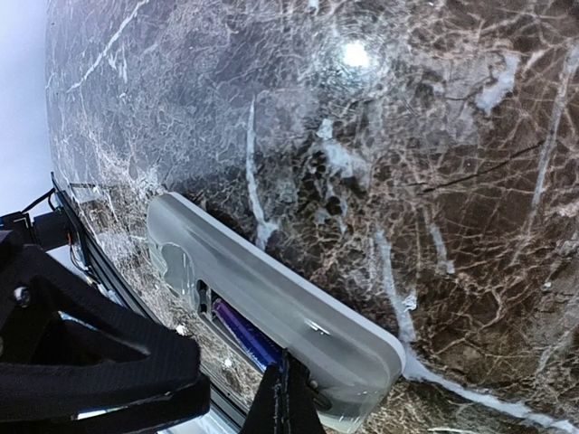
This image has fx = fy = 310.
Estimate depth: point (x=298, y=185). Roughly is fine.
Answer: 10 cm
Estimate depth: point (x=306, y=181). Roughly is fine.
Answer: 10 cm
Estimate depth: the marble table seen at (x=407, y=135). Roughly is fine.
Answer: 7 cm
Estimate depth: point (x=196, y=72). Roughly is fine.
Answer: 12 cm
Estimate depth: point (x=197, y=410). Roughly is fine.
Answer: 8 cm
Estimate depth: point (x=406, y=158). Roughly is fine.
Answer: 7 cm
